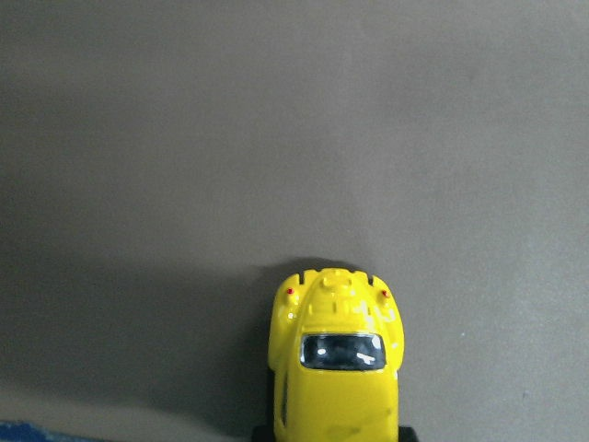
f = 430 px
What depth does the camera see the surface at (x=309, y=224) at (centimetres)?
15.9cm
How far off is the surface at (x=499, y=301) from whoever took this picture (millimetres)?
165mm
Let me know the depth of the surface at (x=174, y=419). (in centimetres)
16.4cm
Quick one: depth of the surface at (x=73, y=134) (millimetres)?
152mm
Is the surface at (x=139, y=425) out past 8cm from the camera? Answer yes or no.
Yes
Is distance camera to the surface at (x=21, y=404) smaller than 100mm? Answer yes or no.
No
